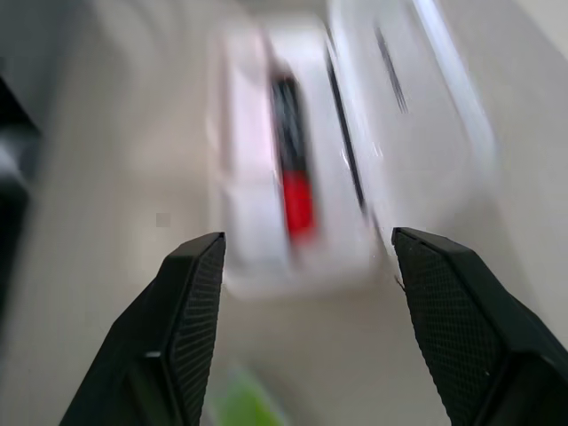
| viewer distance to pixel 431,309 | 3 inches. |
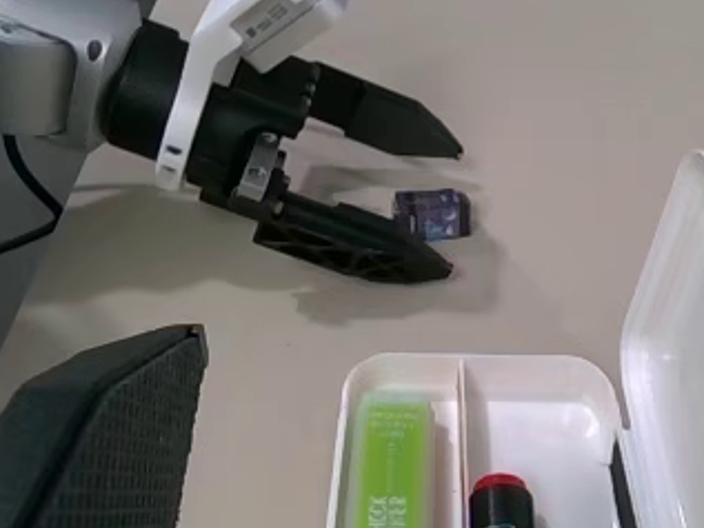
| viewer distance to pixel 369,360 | 11 inches. |
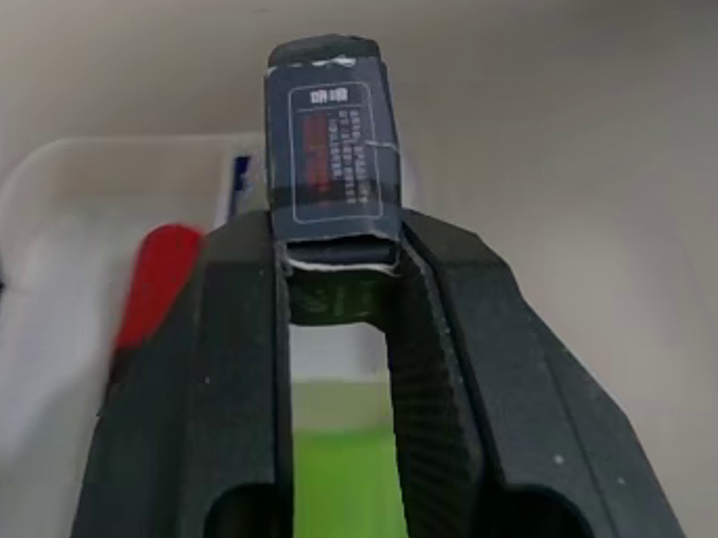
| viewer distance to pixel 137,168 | 7 inches. |
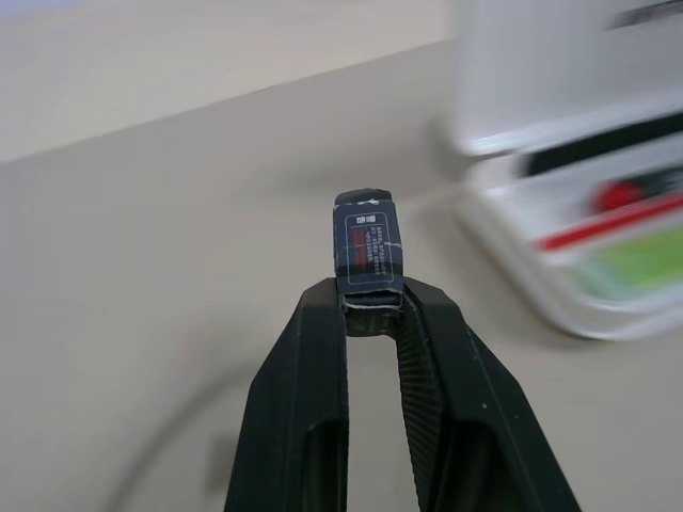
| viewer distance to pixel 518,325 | 6 inches. |
